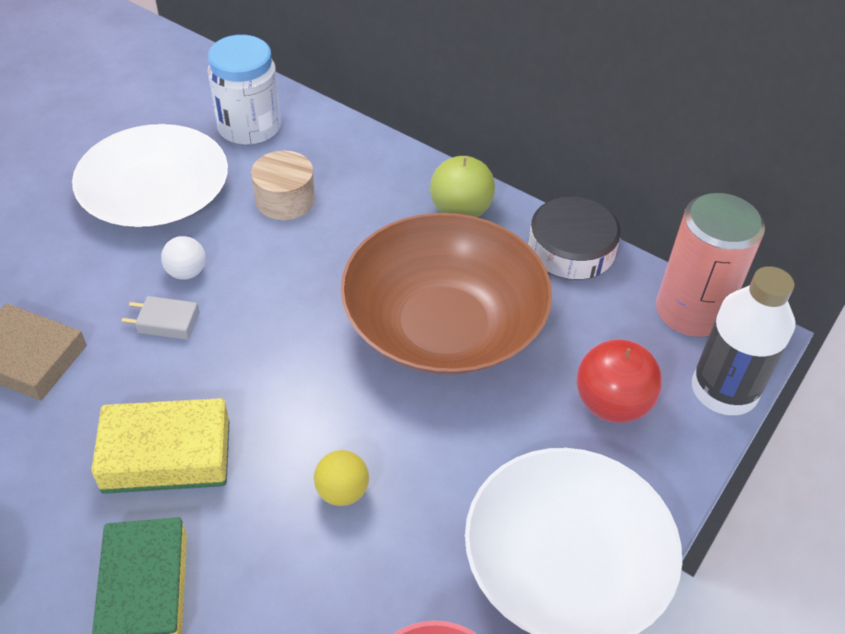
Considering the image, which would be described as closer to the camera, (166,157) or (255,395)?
(255,395)

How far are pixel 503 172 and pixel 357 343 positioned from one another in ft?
1.500

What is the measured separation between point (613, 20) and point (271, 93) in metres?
0.360

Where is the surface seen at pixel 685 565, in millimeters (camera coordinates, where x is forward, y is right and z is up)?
(1560, 423, -400)

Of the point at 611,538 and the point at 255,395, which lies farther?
the point at 255,395

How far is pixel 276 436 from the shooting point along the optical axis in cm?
79.7

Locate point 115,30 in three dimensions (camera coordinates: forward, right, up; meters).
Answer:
(1.157, -0.366, 0.342)

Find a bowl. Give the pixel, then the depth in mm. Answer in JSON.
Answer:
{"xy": [446, 293], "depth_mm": 897}

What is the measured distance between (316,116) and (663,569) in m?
0.613

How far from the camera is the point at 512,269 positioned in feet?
2.914

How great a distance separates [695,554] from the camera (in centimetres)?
152.3

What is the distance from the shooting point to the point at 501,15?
1.079 m

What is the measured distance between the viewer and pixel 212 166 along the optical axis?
98.4 cm

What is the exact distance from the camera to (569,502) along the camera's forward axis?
758 millimetres

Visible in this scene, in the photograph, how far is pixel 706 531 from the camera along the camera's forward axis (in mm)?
1466

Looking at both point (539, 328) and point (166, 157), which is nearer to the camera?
point (539, 328)

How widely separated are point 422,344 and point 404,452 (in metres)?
0.110

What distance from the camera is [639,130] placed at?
3.497 feet
